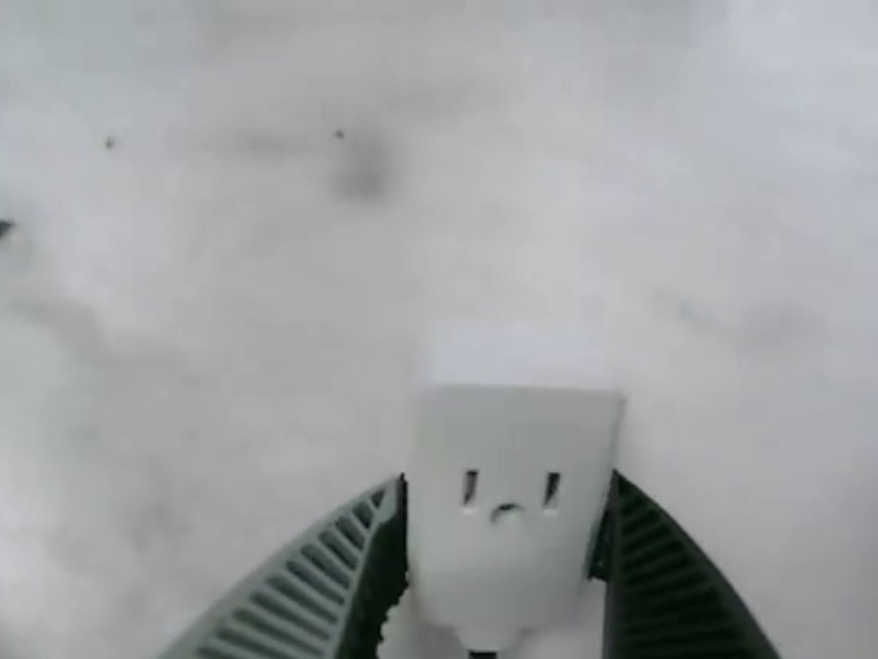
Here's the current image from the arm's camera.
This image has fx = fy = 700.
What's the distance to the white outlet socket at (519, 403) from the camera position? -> Around 10.0cm.
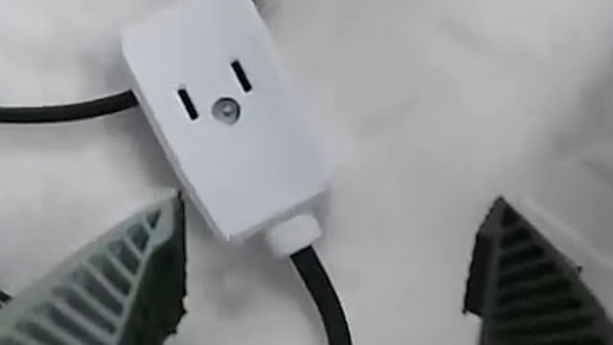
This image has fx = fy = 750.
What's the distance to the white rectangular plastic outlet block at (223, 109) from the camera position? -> Around 15.4cm.
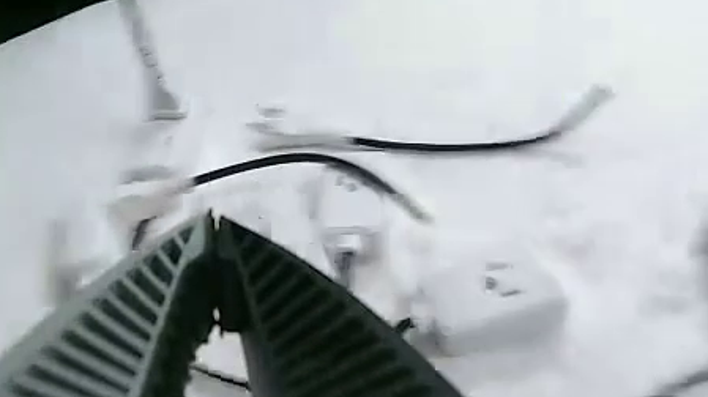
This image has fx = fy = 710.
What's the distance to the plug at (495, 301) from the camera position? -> Around 26.2cm.
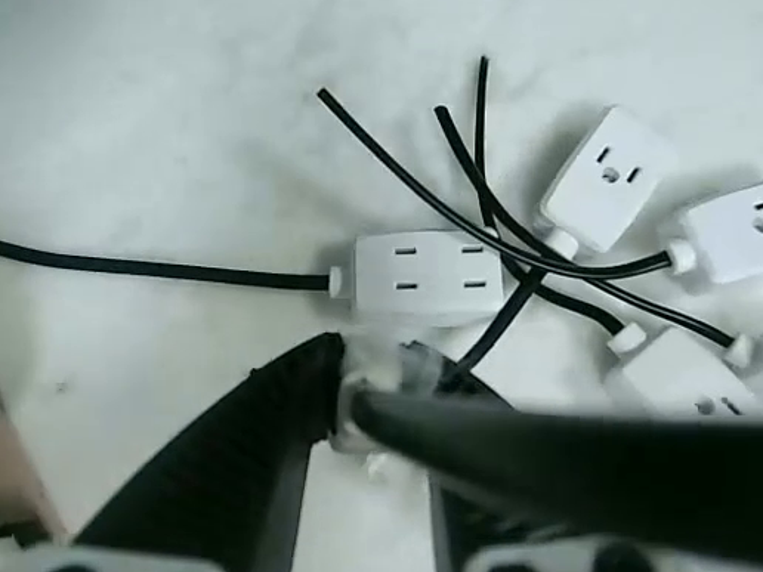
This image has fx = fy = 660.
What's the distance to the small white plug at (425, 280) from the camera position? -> Around 21.0cm.
